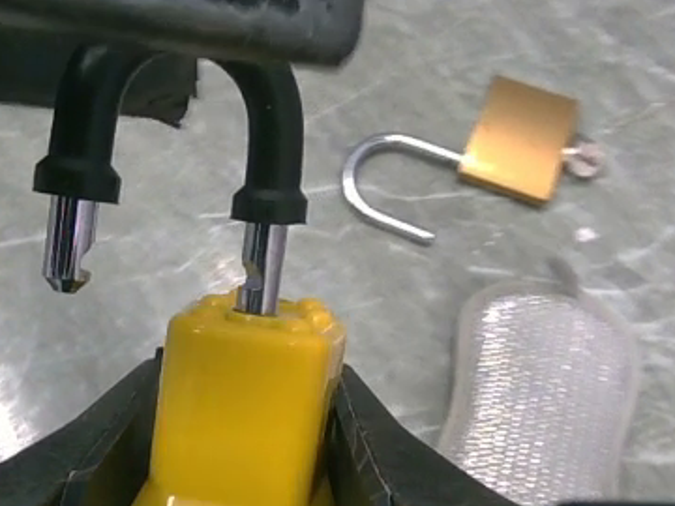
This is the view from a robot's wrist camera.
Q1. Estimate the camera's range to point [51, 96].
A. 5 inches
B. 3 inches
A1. A

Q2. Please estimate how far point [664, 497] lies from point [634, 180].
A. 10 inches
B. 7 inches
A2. B

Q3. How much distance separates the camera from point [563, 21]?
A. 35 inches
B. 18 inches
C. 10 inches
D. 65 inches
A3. B

